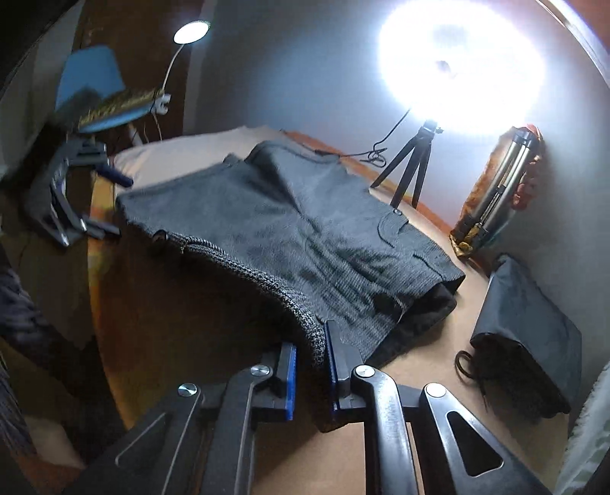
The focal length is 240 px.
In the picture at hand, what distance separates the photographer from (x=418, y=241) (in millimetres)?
328

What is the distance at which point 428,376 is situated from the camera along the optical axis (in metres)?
0.20

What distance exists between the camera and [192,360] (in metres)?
0.16

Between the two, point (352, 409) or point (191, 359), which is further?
point (191, 359)

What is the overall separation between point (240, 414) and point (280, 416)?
0.01 metres

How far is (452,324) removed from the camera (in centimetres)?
25.7

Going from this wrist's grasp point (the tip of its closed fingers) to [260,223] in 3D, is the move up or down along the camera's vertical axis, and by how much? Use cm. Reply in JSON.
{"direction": "up", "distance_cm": 8.2}

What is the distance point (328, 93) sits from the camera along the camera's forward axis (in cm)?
54.9

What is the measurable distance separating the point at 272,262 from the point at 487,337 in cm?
26.3

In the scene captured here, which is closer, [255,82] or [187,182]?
[187,182]

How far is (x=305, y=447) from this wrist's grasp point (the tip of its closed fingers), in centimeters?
10.6

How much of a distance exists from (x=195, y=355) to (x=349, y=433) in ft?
0.47

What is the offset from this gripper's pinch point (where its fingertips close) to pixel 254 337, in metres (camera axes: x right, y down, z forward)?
(-0.046, 0.027, 0.063)

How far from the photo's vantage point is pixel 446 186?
0.44 m

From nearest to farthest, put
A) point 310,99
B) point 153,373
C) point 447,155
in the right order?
point 153,373
point 447,155
point 310,99

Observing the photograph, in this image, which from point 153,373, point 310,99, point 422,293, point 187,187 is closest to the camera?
point 153,373

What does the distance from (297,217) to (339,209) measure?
0.267 ft

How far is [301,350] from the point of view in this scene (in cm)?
10.0

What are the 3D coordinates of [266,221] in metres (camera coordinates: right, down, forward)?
(-0.047, -0.049, 0.274)

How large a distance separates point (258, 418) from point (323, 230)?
240 millimetres

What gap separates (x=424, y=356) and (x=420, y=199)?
40.6cm

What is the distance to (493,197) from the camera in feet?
1.10

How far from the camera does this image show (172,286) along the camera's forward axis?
200mm

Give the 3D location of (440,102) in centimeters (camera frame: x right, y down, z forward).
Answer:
(28.0, -33.5, 34.8)

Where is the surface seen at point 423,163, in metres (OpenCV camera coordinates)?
(0.235, -0.198, 0.400)

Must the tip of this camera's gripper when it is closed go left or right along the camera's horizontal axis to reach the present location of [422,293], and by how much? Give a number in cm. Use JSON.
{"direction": "right", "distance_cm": 12.3}
